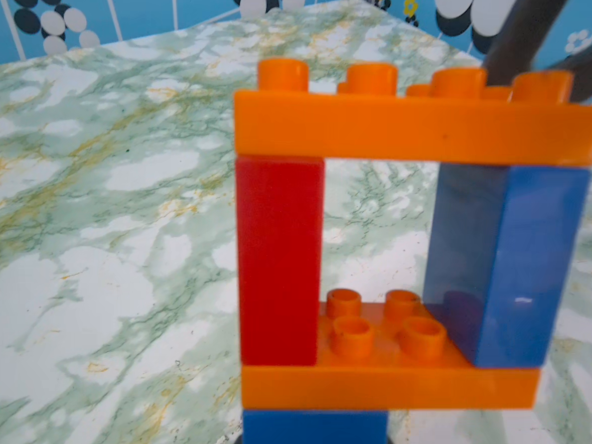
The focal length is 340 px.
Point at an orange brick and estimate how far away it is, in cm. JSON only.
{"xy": [389, 361], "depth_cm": 7.0}
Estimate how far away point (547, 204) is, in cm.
6.2
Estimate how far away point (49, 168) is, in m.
0.295
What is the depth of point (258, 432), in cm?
7.2
